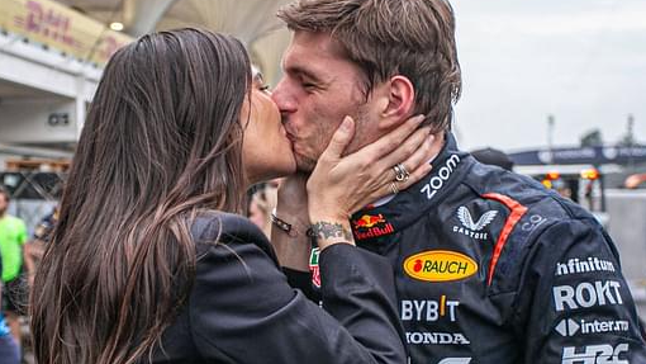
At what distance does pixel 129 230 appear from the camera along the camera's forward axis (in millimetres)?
1412

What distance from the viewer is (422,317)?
4.99 feet

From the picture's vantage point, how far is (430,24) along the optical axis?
156cm

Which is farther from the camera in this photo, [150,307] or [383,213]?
[383,213]

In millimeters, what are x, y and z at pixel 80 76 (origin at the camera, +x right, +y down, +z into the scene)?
(-4922, -2133, 15621)

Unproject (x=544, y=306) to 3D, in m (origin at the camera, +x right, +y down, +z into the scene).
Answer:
(0.40, 0.22, 1.39)

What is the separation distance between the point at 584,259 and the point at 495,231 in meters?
0.18

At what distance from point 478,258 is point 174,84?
686 mm

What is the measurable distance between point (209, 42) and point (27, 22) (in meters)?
13.0

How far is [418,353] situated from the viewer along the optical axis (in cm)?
152

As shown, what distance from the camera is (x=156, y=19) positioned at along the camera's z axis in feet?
73.8

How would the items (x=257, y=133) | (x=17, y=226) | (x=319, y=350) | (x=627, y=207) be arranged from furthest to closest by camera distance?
(x=627, y=207) > (x=17, y=226) > (x=257, y=133) > (x=319, y=350)

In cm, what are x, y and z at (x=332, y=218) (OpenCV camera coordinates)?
(2, 7, 151)

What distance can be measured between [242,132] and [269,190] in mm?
5879

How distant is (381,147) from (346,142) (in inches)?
3.0

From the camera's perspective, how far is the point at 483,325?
146cm

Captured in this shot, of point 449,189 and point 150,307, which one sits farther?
point 449,189

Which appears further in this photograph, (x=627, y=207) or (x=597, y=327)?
(x=627, y=207)

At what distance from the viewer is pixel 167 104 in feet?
4.95

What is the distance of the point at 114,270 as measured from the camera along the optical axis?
1381 millimetres

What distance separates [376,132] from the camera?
5.24 feet

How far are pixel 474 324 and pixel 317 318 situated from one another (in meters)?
0.32

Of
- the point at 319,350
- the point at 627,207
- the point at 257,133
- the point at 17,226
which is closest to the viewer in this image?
the point at 319,350
